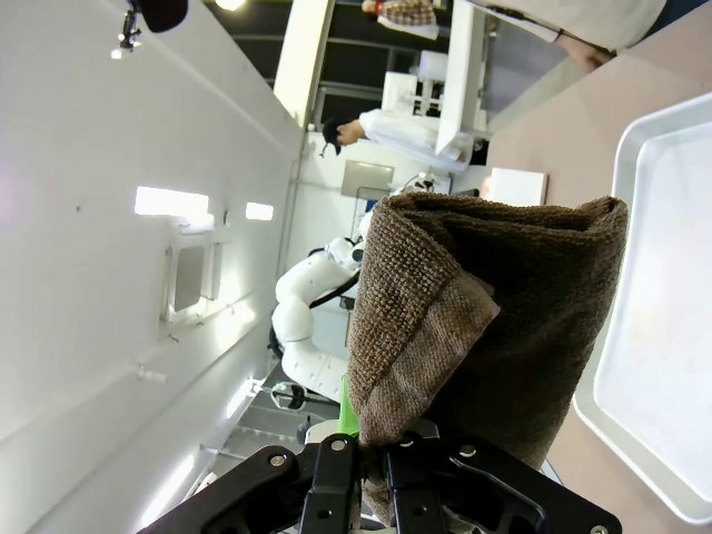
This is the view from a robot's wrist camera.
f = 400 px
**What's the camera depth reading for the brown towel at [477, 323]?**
91 mm

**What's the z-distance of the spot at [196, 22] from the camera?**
2426 mm

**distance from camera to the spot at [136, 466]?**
2399 mm

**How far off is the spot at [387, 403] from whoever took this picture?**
101 mm

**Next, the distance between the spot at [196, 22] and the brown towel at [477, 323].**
3221 mm

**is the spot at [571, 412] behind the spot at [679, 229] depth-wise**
yes

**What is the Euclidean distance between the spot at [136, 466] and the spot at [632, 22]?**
3307 mm

